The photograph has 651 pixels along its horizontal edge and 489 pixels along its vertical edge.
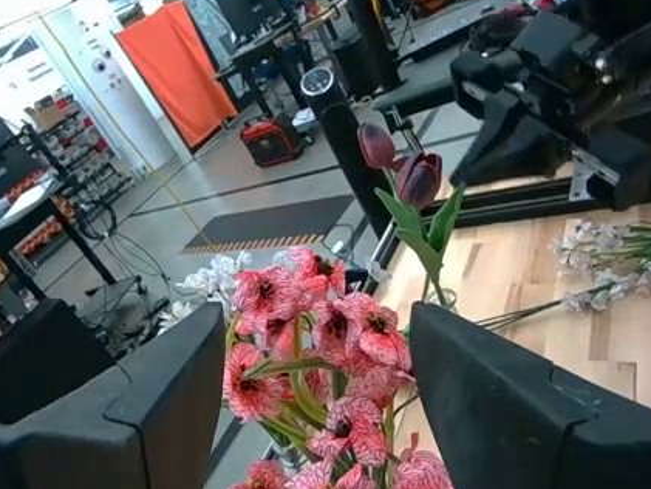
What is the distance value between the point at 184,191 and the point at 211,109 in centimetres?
114.2

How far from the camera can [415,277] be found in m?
0.822

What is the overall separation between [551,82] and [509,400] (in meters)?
0.368

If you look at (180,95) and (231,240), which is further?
(180,95)

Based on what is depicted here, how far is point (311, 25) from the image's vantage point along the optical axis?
3.967 meters

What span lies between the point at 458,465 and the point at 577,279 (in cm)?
63.2

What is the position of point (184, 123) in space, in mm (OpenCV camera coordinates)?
(-1608, -1379, 5528)

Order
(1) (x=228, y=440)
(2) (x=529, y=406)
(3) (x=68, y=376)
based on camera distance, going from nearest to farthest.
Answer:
(2) (x=529, y=406), (1) (x=228, y=440), (3) (x=68, y=376)

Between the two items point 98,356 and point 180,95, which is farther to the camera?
point 180,95

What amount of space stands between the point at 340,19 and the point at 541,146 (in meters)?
4.282

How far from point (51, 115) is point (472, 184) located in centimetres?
540.7

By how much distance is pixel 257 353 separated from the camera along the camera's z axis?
209mm

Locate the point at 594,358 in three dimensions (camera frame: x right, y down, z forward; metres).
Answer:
(0.285, 0.121, 0.567)

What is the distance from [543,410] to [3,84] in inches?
214.88

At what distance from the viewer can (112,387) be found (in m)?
0.066

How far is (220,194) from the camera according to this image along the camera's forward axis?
177.48 inches

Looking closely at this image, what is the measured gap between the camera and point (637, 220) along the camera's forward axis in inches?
27.61

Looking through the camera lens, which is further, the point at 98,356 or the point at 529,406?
the point at 98,356

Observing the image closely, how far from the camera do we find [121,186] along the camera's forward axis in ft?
18.114

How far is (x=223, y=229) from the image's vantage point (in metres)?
3.800

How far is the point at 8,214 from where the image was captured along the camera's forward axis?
9.190ft

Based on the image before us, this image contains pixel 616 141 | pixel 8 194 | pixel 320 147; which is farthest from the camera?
pixel 320 147

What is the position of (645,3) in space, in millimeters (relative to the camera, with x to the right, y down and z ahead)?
(227, -172, 377)
